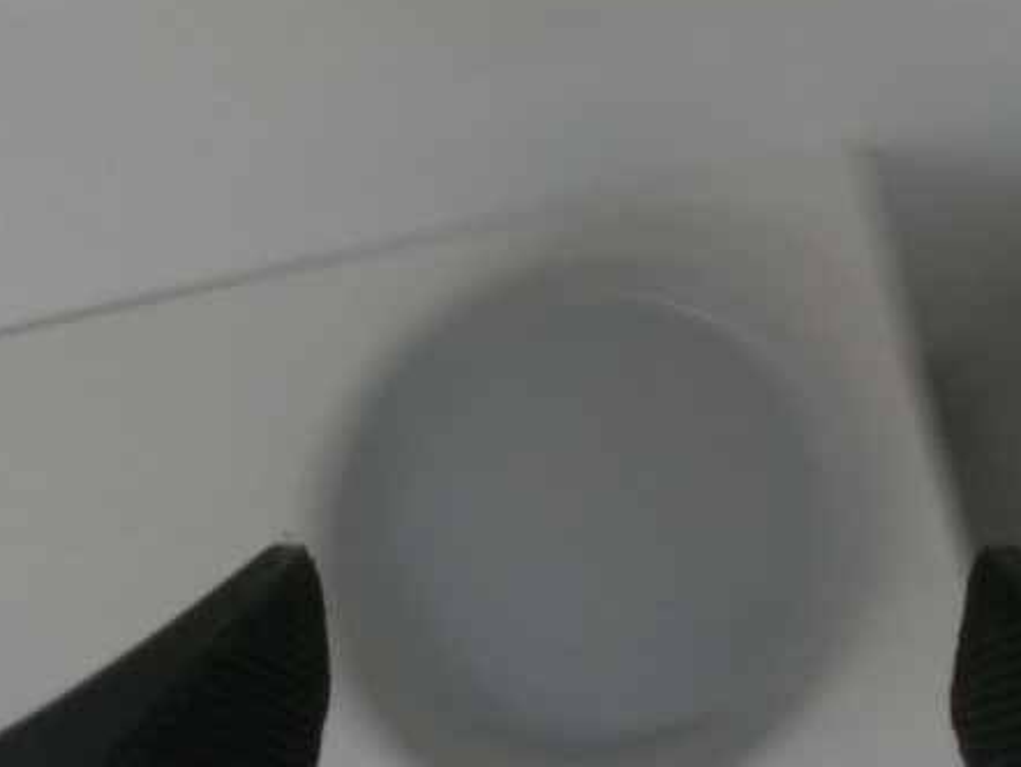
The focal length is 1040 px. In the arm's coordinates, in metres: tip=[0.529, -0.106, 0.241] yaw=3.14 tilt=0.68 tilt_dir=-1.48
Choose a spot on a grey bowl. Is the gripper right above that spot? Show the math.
Grey bowl: pixel (576, 516)
Where the gripper would land: (659, 684)
Gap right in the picture ≈ -0.028 m
Gap up in the picture ≈ 0.057 m
Picture right, in the arm's axes = (cos(yaw), sin(yaw)) = (cos(3.14), sin(3.14)) = (-1.000, 0.002)
Picture up, in the arm's axes = (-sin(yaw), cos(yaw)) = (-0.002, -1.000)
Move = gap right × picture right + gap up × picture up = -0.028 × (-1.000, 0.002) + 0.057 × (-0.002, -1.000) = (0.028, -0.057) m
Goal = tip + move = (0.529, -0.106) + (0.028, -0.057) = (0.557, -0.163) m
Length of the move = √(0.028² + (-0.057)²) = 0.064 m
Lined up (within 0.02 m)? 0.064 ≥ 0.02, so no
